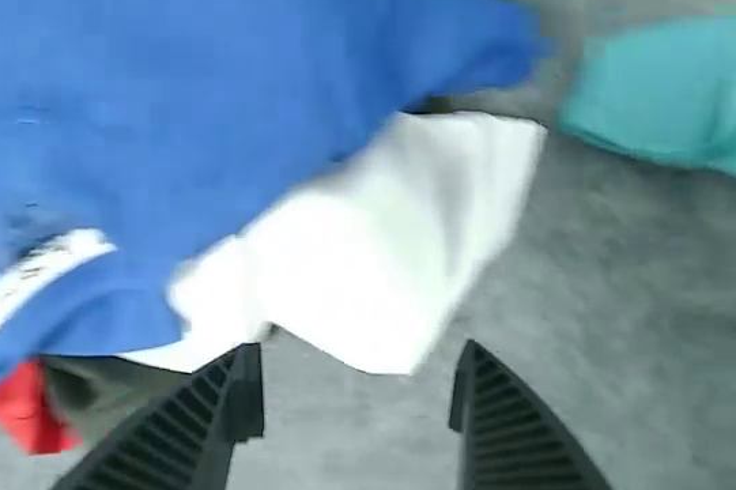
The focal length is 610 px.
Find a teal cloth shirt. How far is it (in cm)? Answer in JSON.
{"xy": [661, 91], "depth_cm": 26.4}
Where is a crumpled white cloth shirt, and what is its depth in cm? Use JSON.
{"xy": [382, 255], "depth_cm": 21.2}
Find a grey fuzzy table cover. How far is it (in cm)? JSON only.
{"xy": [627, 336], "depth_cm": 26.6}
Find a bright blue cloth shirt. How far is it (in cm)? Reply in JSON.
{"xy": [178, 105], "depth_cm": 16.7}
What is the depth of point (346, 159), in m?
0.204
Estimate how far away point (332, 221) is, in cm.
19.8
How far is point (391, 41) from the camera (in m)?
0.174
